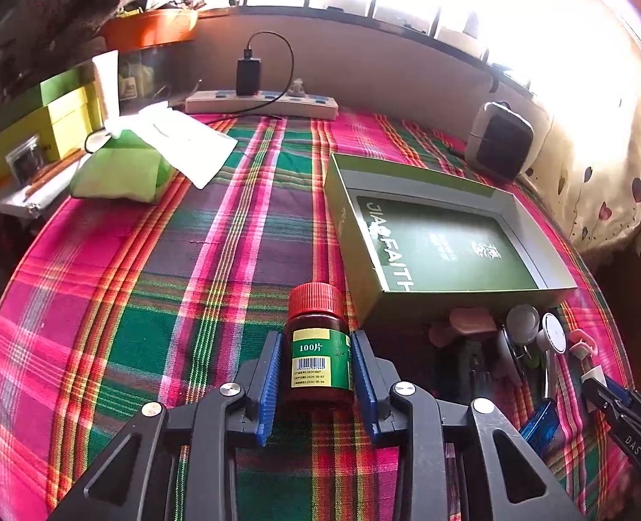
Q1. whether the brown pill bottle located at 318,356 is farther from the viewer than the green box located at 443,245
True or false?
A1. false

Q2. what is distance between the green box located at 443,245 and the brown pill bottle located at 318,356
A rough figure will do.
A2. approx. 165mm

Q3. Estimate how far from the lens point 399,84 is. A rough figure will do.
A3. approx. 474mm

Q4. i need the depth for point 195,165
A rough figure will do.
A4. approx. 202mm

